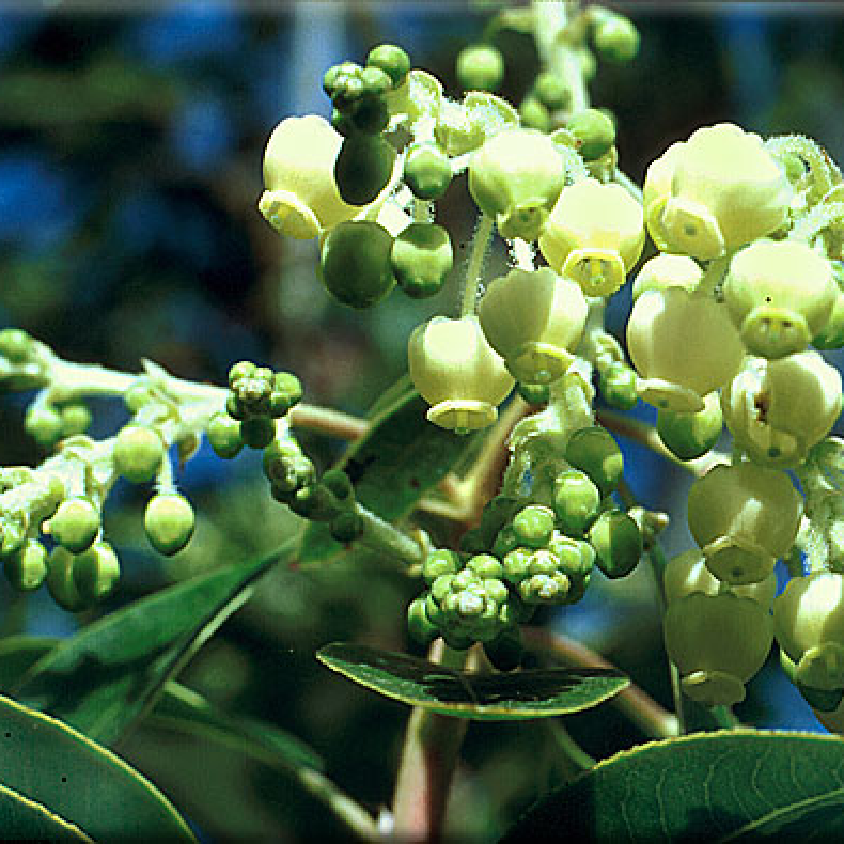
Operator: Give me the depth of pixel (528, 180).
Robot: ~10.5 cm
Operator: From where this photo was taken, how far away is the green leaf @ (473, 684)?
Robot: ~11.5 cm
Operator: Looking at this photo, what's the depth of pixel (496, 537)?
Robot: ~10.7 cm
Operator: Estimate depth: pixel (753, 434).
Robot: ~10.7 cm
Operator: what is distance between the green leaf @ (473, 684) and pixel (528, 180)
Robot: ~2.9 cm
Operator: What's the distance to pixel (477, 394) from the camera position?
Robot: ~11.0 cm
